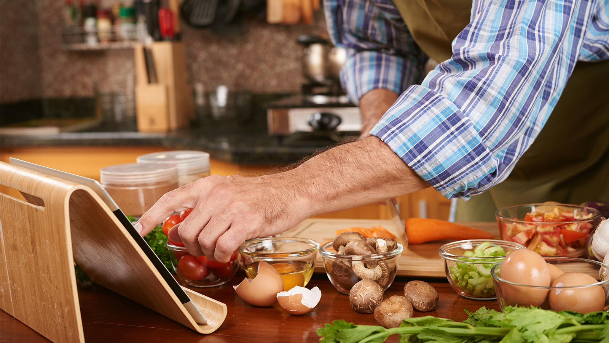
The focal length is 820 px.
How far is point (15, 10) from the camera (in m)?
2.56
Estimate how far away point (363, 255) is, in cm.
94.8
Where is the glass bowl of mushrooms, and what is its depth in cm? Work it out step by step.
Position in the image: (360, 260)
Opposite edges: (322, 261), (399, 258)
Size in pixels = √((399 - 322)² + (261 - 258)²) = 77 px
Real size ≈ 8.9 cm
Depth = focal length × real size / size in pixels = 820 × 8.9 / 77 = 94.8 cm
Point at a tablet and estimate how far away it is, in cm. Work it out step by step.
Position in the image: (128, 229)
Opposite edges: (11, 157), (205, 320)
Size in pixels = √((205 - 11)² + (320 - 157)²) = 253 px
Real size ≈ 25.6 cm
Depth = focal length × real size / size in pixels = 820 × 25.6 / 253 = 83.0 cm
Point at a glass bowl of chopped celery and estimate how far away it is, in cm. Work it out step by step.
Position in the image: (474, 265)
Opposite edges: (450, 282), (514, 241)
Size in pixels = √((514 - 450)² + (282 - 241)²) = 76 px
Real size ≈ 8.7 cm
Depth = focal length × real size / size in pixels = 820 × 8.7 / 76 = 93.9 cm
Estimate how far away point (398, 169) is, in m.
0.95
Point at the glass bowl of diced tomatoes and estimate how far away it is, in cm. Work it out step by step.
Position in the image: (549, 227)
Opposite edges: (498, 223), (595, 227)
Size in pixels = √((595 - 498)² + (227 - 223)²) = 97 px
Real size ≈ 12.2 cm
Depth = focal length × real size / size in pixels = 820 × 12.2 / 97 = 103.1 cm
